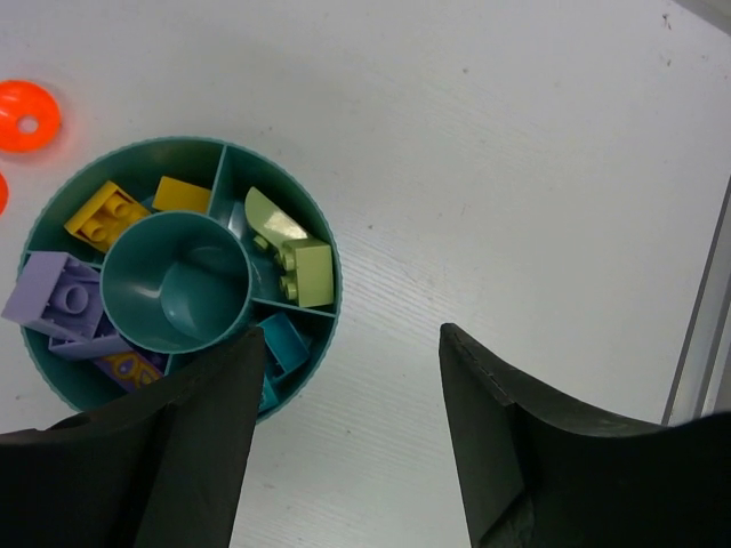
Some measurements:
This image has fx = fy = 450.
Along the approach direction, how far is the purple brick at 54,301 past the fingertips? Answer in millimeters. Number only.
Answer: 34
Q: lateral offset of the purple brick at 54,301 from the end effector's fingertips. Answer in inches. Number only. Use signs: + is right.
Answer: -5.1
